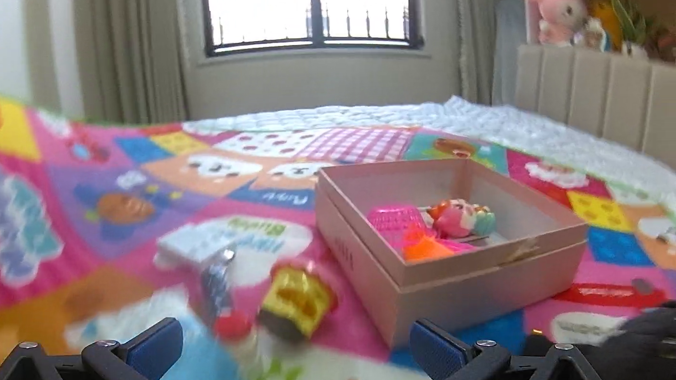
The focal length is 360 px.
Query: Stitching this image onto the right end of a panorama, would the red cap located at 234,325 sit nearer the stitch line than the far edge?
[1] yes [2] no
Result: [1]
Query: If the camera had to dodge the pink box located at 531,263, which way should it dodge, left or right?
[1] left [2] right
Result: [1]
